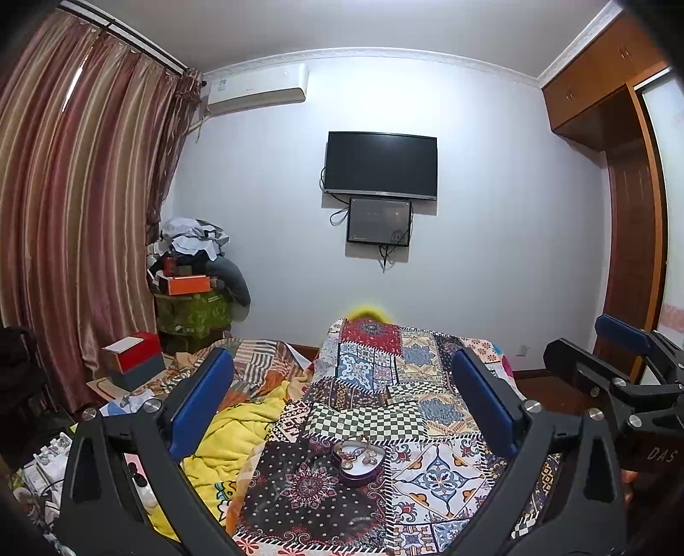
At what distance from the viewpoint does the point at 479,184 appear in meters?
1.57

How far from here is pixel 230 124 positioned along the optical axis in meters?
1.74

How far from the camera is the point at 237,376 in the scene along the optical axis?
1002mm

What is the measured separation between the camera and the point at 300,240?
1.78 m

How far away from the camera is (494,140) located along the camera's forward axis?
4.931 feet

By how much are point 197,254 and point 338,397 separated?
4.305ft

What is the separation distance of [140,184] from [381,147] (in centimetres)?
172.9

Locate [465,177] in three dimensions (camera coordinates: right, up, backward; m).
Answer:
(0.841, 0.670, -1.576)

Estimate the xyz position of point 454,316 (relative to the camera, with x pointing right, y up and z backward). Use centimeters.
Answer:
(78.3, -28.5, -170.9)

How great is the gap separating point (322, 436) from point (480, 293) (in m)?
1.58

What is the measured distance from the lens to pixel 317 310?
6.012 ft

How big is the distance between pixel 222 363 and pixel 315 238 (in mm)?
1693

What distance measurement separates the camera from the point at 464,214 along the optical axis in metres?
1.61

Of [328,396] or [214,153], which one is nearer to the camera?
[328,396]

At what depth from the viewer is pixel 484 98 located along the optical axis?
4.798 ft

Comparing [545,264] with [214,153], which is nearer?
[545,264]

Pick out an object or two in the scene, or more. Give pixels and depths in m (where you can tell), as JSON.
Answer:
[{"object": "purple heart-shaped jewelry box", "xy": [359, 464], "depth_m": 0.381}, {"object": "orange box", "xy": [188, 285], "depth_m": 1.407}, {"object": "patchwork quilt", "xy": [428, 411], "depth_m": 0.561}, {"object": "yellow blanket", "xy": [240, 432], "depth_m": 0.493}, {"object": "wardrobe", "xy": [633, 240]}]
